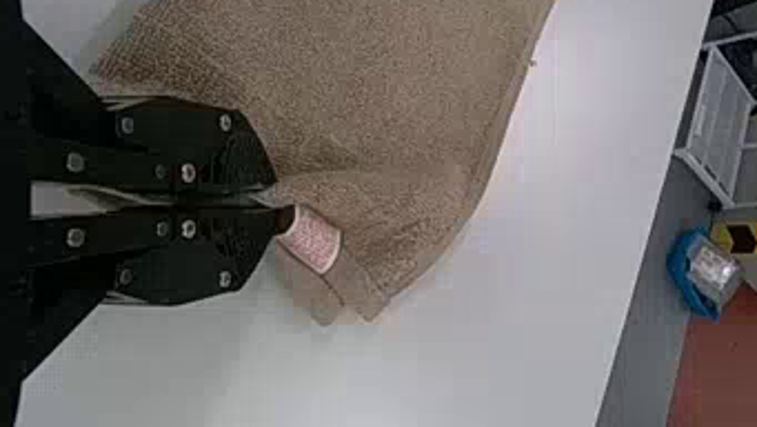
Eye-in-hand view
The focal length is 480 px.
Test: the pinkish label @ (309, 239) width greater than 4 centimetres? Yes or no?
No
